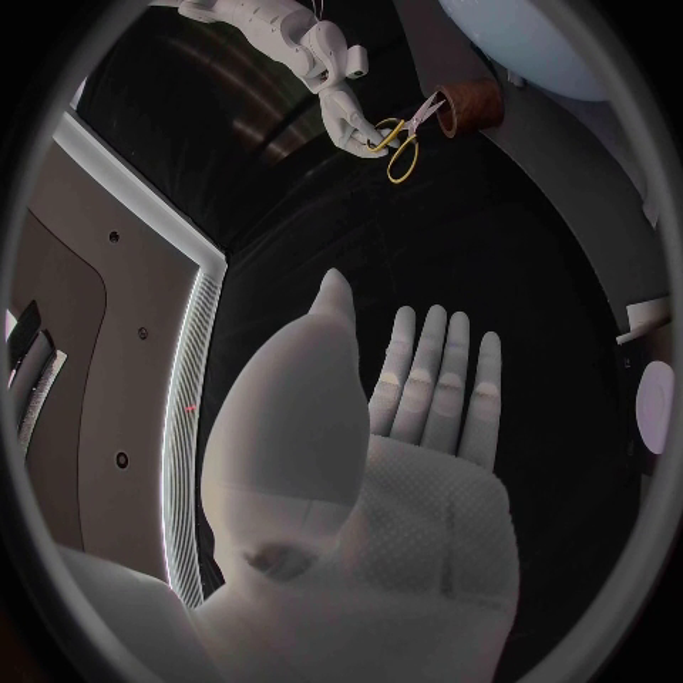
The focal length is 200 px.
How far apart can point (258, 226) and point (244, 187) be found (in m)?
0.279

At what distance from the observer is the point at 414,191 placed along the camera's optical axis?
735mm

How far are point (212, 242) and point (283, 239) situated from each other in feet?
2.702

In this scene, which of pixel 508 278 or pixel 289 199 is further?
pixel 289 199

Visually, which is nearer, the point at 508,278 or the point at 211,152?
the point at 508,278

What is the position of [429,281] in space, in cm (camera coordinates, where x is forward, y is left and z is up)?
(61.9, -30.0, 16.9)

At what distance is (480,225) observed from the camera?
56.4cm

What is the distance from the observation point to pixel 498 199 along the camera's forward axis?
54.0cm

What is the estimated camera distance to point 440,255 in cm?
61.8

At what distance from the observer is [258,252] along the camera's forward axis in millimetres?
1231

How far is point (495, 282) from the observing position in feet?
1.646

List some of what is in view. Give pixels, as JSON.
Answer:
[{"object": "scissors", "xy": [406, 147]}, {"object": "cup", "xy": [467, 104]}]

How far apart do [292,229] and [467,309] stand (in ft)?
3.335

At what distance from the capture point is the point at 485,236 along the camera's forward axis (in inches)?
21.51

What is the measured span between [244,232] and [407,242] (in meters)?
1.358

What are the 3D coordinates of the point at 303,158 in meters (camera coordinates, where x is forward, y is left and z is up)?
(1.044, 0.257, 0.971)

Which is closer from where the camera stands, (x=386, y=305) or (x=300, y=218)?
(x=386, y=305)

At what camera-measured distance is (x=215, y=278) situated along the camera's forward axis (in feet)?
4.476
